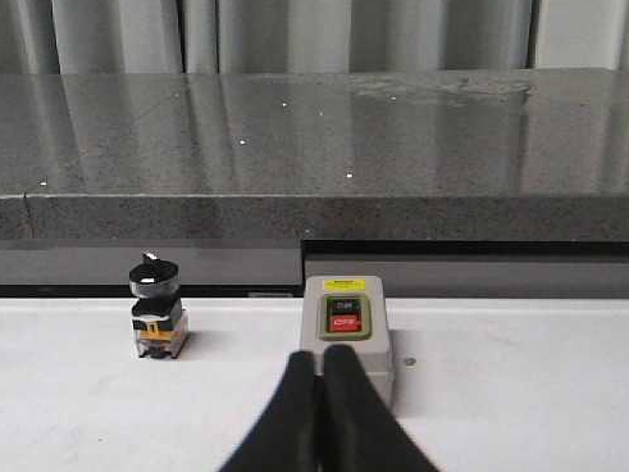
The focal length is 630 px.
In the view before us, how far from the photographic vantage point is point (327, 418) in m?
0.09

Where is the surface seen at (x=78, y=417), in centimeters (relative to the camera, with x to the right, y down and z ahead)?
(-15.0, 11.6, 41.0)

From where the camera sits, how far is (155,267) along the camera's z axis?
45.0cm

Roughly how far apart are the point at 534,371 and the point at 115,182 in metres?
0.36

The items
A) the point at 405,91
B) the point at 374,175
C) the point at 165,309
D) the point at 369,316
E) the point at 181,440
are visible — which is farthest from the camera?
the point at 405,91

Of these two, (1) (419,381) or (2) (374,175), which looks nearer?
(1) (419,381)

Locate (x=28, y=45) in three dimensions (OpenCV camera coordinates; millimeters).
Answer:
(-505, -337, 1123)

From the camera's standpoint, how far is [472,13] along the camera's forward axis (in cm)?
108.9

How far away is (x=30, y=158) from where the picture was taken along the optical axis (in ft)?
2.04

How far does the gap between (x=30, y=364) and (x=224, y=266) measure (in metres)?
0.17

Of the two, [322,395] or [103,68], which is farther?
[103,68]

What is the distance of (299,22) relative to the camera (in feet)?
3.70

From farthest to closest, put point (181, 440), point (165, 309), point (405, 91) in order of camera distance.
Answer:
1. point (405, 91)
2. point (165, 309)
3. point (181, 440)

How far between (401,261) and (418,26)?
703mm

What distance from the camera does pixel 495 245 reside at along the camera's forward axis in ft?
1.73

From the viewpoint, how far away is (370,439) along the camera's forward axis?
3.23 inches

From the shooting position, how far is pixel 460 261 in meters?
0.53

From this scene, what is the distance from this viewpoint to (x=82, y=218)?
1.694 feet

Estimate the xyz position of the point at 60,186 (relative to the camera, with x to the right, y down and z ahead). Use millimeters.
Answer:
(-214, -42, 536)

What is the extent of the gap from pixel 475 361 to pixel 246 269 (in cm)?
20.7

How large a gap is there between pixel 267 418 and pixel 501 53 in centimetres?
111.0

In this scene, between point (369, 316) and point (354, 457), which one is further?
point (369, 316)

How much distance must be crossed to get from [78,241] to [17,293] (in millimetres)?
86
